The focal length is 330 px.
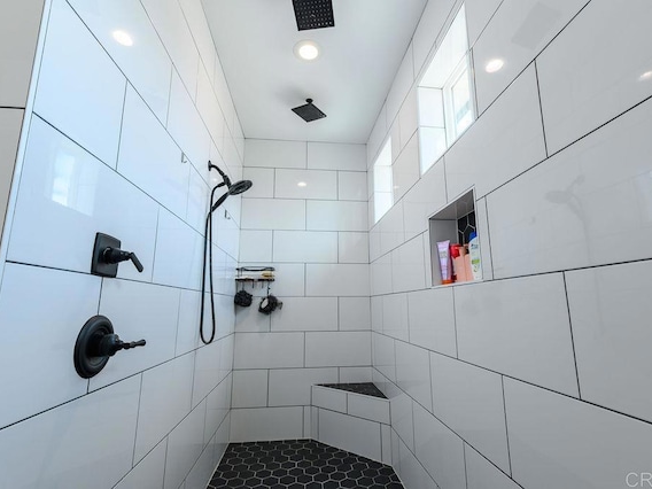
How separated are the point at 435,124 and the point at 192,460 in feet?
6.34

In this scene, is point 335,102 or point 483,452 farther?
point 335,102

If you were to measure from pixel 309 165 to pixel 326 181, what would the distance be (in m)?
0.19

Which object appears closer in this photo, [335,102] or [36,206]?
[36,206]

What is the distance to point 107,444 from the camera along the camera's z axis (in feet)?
2.69

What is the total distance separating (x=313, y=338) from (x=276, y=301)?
39cm

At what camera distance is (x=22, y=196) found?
0.56 metres

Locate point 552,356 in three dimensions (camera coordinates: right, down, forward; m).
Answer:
(0.51, 0.25, 0.74)

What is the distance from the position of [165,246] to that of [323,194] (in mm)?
1588

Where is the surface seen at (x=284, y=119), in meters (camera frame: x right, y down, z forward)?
(-0.31, -0.91, 2.42)

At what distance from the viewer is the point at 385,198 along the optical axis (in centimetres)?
232

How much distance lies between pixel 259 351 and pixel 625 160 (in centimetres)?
223

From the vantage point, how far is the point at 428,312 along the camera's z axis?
4.76 ft

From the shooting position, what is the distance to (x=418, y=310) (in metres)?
1.57

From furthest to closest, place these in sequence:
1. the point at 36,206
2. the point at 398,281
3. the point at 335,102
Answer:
the point at 335,102
the point at 398,281
the point at 36,206

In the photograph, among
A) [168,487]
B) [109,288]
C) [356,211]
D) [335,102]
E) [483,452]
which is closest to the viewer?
[109,288]

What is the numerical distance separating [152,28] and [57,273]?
0.83 m

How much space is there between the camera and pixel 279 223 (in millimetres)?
2548

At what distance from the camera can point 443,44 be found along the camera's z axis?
4.53ft

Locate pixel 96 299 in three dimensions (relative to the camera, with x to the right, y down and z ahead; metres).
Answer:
(-0.54, 0.13, 0.78)

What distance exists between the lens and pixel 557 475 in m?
0.72

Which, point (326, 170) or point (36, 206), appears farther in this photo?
point (326, 170)

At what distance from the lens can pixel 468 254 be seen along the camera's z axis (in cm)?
124
